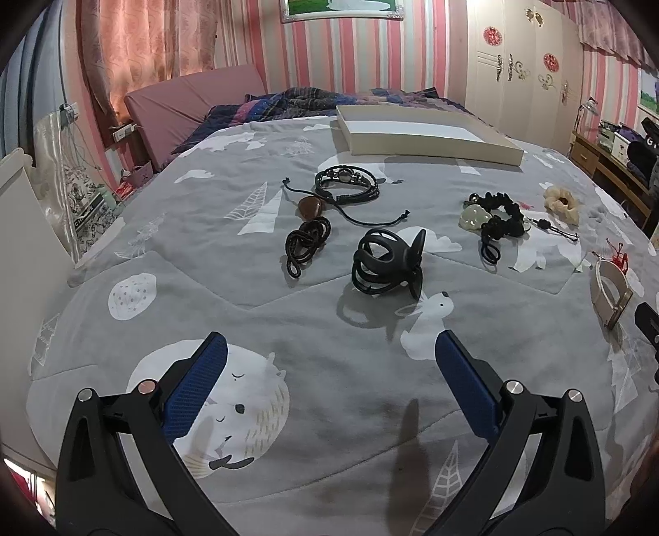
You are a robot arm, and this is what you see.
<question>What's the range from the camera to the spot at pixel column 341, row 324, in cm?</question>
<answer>I'd say 15.9cm.</answer>
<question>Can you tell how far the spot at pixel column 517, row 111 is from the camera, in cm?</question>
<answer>Looks like 174.1cm.</answer>
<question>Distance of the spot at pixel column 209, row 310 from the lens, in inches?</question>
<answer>Around 6.7in.</answer>
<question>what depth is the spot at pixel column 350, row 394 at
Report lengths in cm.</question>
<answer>Around 12.5cm.</answer>
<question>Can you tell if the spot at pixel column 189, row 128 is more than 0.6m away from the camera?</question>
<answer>yep</answer>
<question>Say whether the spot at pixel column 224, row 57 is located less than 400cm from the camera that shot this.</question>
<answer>yep</answer>
